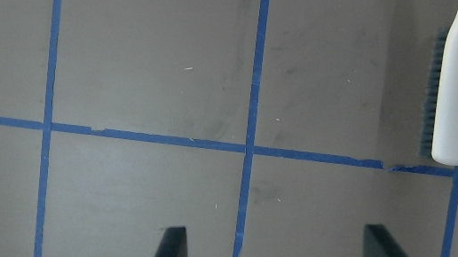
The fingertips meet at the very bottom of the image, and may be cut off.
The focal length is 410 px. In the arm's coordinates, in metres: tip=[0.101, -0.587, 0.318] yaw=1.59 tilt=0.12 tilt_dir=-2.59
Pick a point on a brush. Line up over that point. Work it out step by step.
Brush: at (452, 121)
Spot straight below the gripper: (273, 145)
Gap right in the picture ≈ 0.176 m
Gap up in the picture ≈ 0.028 m
Picture right, in the arm's axes = (cos(yaw), sin(yaw)) = (cos(1.59), sin(1.59)) = (-0.019, 1.000)
Picture up, in the arm's axes = (-sin(yaw), cos(yaw)) = (-1.000, -0.019)
Move = gap right * picture right + gap up * picture up = 0.176 * (-0.019, 1.000) + 0.028 * (-1.000, -0.019) = (-0.031, 0.175) m
Target = tip + move = (0.101, -0.587) + (-0.031, 0.175) = (0.070, -0.412) m
Length of the move = sqrt((-0.031)^2 + 0.175^2) = 0.178 m
Lined up to begin with (within 0.02 m)? 0.178 >= 0.02, so no
